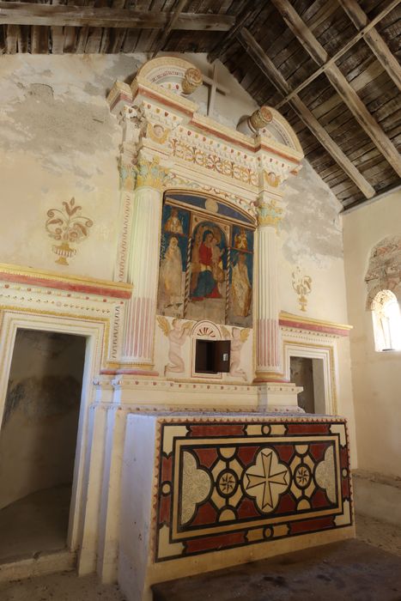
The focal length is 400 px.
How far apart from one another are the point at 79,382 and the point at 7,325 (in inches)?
99.2

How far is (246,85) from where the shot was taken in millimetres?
6766

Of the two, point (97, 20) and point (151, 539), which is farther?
point (97, 20)

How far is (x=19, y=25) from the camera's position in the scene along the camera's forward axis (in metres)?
4.44

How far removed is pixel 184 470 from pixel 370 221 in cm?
542

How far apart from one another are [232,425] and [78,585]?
1.96 meters

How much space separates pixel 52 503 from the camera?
5.20 m

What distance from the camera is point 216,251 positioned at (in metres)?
5.46

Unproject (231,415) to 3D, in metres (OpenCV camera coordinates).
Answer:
(0.29, 1.09, 3.75)

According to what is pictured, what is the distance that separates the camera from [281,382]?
5316mm

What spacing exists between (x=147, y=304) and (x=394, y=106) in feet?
14.9

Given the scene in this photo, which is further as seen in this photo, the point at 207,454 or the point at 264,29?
the point at 264,29

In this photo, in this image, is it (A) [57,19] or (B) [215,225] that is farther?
(B) [215,225]

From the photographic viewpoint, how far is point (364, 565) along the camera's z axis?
128 inches

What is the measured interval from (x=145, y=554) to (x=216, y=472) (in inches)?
32.0

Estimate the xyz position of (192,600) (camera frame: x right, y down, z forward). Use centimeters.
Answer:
(-5, 205, 271)

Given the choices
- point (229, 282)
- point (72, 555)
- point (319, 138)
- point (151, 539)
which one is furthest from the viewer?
point (319, 138)

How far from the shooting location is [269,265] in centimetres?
577

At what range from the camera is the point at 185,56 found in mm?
6203

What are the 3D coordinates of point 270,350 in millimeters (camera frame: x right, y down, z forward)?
(955, 690, 5441)

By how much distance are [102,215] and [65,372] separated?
2.69 m

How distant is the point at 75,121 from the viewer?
4883 millimetres

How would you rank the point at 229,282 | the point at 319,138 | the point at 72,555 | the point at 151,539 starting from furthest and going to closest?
the point at 319,138, the point at 229,282, the point at 72,555, the point at 151,539
